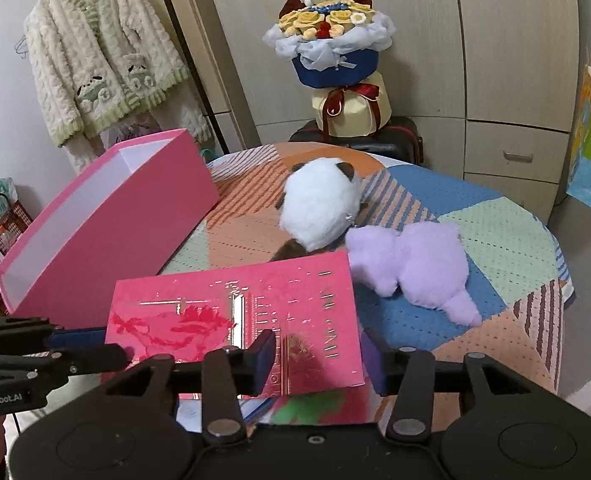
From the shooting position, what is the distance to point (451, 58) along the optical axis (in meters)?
0.664

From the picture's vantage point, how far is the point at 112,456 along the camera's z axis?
40 mm

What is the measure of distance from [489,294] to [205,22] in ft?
4.095

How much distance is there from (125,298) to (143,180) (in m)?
0.152

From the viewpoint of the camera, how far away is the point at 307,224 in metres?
0.269

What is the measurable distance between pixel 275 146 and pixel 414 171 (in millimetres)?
249

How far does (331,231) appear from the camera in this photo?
26.9cm

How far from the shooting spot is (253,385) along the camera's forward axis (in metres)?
0.094

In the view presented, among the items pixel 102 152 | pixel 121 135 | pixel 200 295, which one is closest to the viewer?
pixel 200 295

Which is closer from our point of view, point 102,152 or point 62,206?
point 62,206

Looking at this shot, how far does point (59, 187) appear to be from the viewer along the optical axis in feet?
4.179

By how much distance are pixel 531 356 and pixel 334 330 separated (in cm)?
16.1

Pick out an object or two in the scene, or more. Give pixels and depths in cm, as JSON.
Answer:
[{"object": "pink strawberry plush", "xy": [311, 407], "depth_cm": 19.1}, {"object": "flat red card", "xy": [236, 306], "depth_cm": 19.0}, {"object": "pink box", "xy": [101, 238], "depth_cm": 27.2}, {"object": "flower bouquet", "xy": [332, 41], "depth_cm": 53.4}, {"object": "white panda plush", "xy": [320, 209], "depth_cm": 26.3}, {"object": "purple plush", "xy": [417, 263], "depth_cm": 21.9}]

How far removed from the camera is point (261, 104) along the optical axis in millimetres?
998

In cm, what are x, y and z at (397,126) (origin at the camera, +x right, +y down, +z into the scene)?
(26.2, -30.3, 75.8)

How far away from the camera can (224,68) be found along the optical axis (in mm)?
1094

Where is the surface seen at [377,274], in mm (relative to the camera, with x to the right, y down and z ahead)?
(60, 25, 223)

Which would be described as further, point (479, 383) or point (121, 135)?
point (121, 135)
